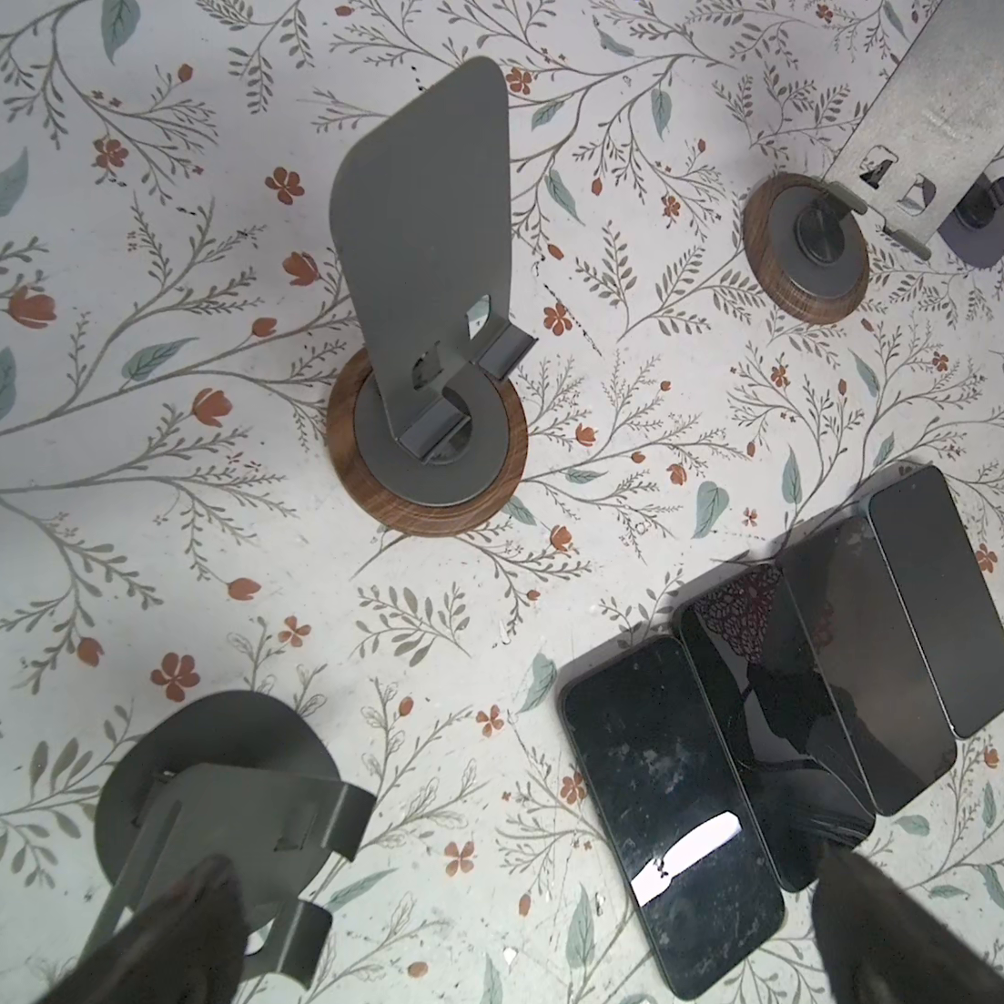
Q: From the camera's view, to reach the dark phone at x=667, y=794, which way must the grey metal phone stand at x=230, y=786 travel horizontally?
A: right
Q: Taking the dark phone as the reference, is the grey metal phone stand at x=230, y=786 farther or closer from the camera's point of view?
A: closer
